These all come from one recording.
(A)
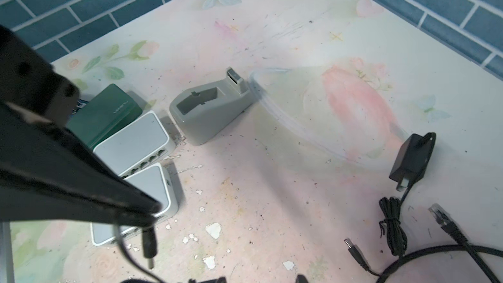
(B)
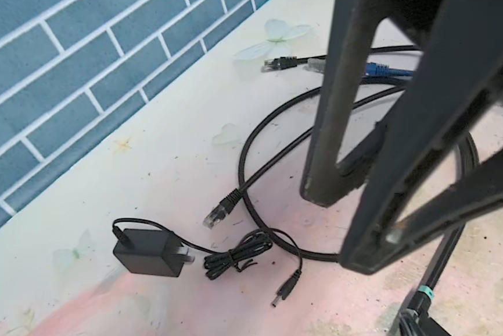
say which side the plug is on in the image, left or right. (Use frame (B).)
left
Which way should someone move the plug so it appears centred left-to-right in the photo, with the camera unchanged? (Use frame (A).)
right
